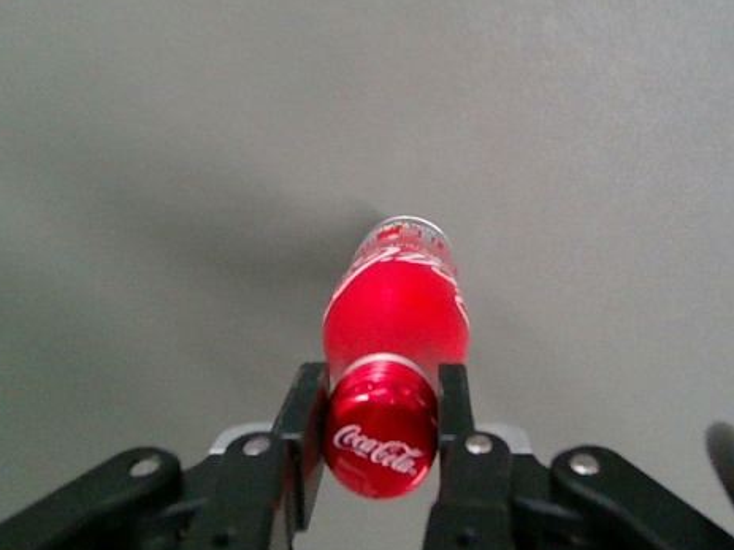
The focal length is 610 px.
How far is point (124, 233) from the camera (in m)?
0.392
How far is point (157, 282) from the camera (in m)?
0.396
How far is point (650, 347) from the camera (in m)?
0.400
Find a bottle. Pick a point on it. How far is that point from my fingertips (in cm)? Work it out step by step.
Where the fingertips would meet: at (374, 397), depth ≈ 15.5 cm
Bottle: at (397, 322), depth ≈ 16.1 cm
Forward = object depth − fingertip depth = 16.1 − 15.5 = 0.6 cm
Right of the fingertips ≈ 0.6 cm
Down from the fingertips ≈ -1.8 cm
Distance = √(forward² + right² + down²) = √(0.6² + 0.6² + (-1.8)²) = 2.0 cm
